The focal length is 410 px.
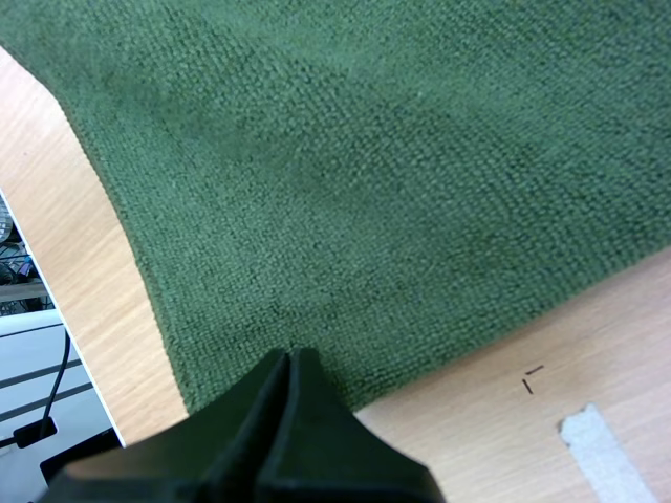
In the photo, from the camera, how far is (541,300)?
98mm

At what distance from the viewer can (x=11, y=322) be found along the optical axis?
49.6 cm

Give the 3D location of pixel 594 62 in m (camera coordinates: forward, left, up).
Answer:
(0.096, -0.061, 0.046)

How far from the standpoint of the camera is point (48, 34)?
14.1cm

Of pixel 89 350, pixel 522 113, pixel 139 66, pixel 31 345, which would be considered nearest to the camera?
pixel 522 113

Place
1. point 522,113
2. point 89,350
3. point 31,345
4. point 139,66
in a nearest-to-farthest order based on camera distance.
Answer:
1. point 522,113
2. point 139,66
3. point 89,350
4. point 31,345

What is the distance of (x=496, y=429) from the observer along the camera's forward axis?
0.373 ft

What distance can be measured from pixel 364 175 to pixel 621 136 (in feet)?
0.202

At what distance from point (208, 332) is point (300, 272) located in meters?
0.036

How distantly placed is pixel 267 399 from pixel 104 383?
4.39 inches

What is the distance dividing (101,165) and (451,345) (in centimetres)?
13.1

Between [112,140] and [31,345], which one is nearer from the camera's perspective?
[112,140]

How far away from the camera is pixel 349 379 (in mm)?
112

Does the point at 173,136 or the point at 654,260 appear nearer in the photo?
the point at 654,260

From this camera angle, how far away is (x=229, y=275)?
12.6 centimetres

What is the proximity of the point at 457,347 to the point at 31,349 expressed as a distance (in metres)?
0.569

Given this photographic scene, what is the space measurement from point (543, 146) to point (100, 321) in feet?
0.537

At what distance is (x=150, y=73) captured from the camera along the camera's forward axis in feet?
0.425

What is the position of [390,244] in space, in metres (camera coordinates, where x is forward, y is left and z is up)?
(0.110, -0.014, 0.003)

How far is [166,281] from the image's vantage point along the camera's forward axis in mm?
133

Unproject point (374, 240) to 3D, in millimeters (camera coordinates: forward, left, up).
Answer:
(112, -9, 4)

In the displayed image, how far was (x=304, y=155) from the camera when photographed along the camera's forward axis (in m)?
0.115
